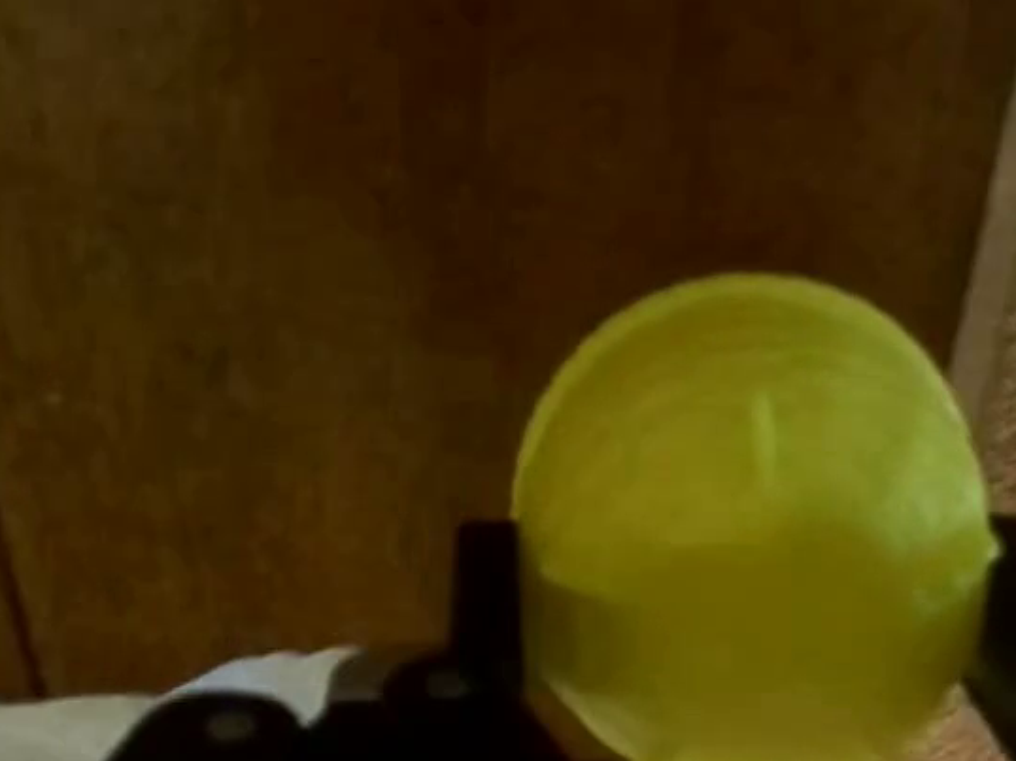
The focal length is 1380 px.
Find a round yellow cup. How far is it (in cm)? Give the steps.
Location: (754, 522)
Endpoints: (525, 556), (986, 513)
Span in pixels = √((986 − 525)² + (556 − 513)²) = 463 px
Real span ≈ 4.9 cm
Depth = focal length × real span / span in pixels = 1380 × 4.9 / 463 = 14.6 cm
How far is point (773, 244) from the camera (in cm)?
19.4
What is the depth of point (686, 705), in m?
0.146
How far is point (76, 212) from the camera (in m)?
0.182
